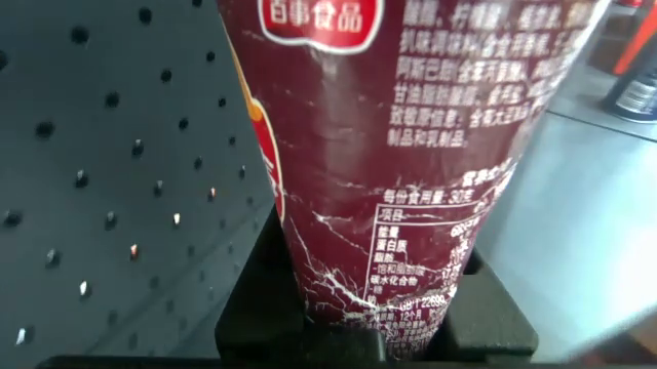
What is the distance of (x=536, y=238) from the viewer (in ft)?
0.991

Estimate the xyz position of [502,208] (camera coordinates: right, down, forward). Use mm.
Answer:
(171, 18, 329)

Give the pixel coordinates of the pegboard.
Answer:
[103,205]

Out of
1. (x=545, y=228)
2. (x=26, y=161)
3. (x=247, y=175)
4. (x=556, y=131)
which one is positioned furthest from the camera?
(x=556, y=131)

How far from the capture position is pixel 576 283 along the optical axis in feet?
0.879

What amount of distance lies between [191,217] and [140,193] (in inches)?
1.47

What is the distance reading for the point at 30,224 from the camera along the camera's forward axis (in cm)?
12.2

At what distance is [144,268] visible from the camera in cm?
17.3

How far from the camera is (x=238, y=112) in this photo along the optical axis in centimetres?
18.5

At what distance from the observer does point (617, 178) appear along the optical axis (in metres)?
0.360

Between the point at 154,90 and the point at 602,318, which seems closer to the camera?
the point at 154,90

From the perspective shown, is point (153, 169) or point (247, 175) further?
point (247, 175)

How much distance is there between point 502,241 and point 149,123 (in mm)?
289

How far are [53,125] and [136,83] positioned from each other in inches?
1.27

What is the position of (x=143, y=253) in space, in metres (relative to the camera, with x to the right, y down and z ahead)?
(-0.092, 0.032, 0.169)

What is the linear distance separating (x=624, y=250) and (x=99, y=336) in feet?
1.286

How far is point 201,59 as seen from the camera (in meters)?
0.152

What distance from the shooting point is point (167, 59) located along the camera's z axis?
0.140 meters
